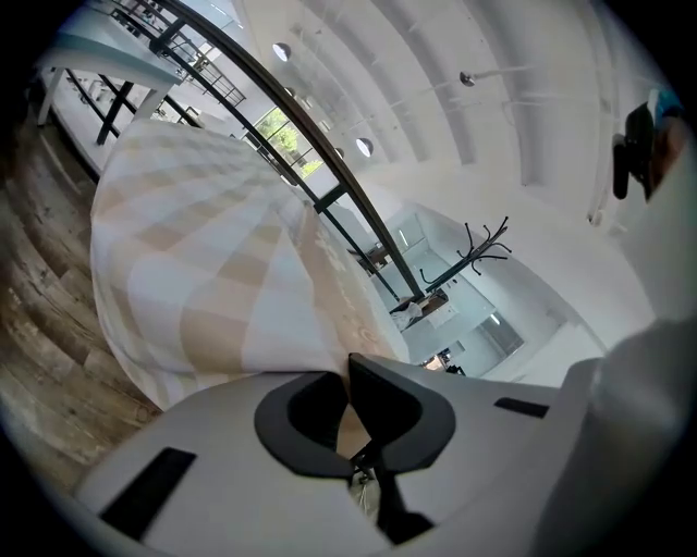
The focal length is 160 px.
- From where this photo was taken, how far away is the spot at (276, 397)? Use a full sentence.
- From the lens, the spot at (276, 397) is about 5.9 centimeters away.
